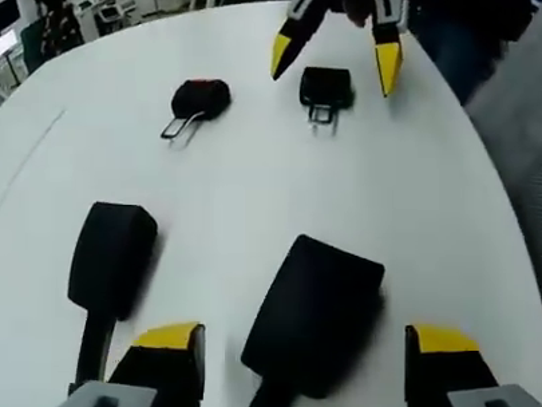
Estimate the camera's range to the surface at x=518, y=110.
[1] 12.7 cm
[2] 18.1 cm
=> 2
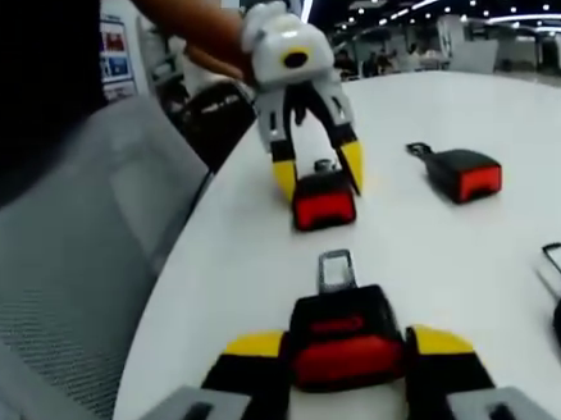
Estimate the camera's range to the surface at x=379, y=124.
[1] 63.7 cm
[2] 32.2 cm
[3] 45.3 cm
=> 3
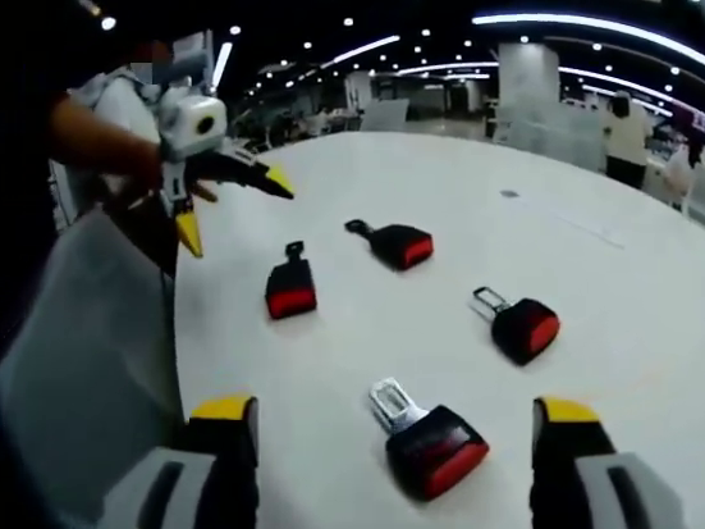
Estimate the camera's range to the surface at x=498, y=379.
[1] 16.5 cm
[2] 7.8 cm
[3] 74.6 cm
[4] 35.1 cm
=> 1
